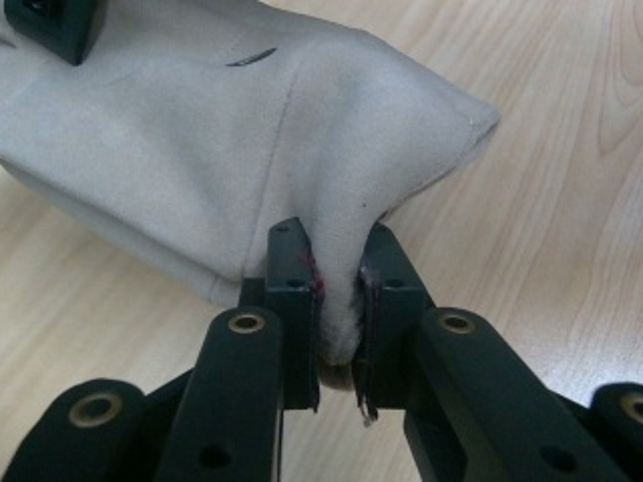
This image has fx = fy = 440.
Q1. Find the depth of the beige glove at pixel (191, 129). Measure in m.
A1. 0.125 m

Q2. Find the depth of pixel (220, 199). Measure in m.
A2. 0.115 m

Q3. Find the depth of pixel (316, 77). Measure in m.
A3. 0.120 m

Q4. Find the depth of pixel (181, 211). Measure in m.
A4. 0.117 m

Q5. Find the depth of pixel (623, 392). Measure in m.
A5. 0.061 m

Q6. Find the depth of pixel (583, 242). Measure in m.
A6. 0.196 m

